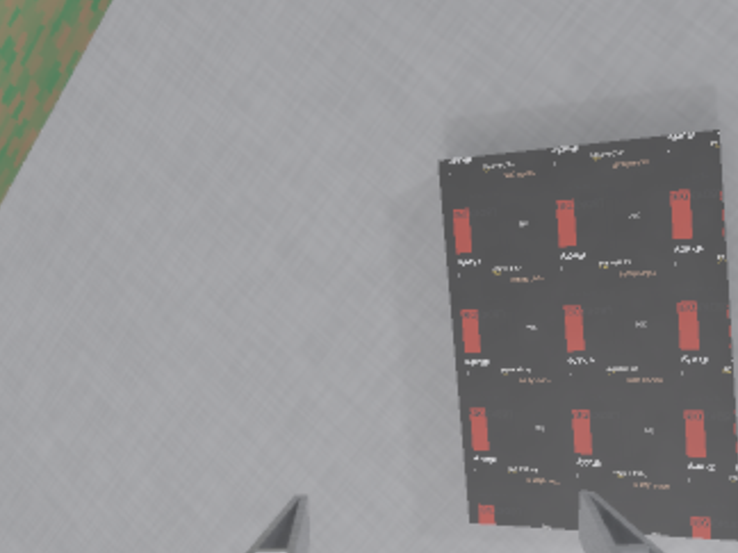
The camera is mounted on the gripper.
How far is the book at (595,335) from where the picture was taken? 379 millimetres.
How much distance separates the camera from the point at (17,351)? 550 millimetres.
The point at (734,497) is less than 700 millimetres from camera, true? Yes.
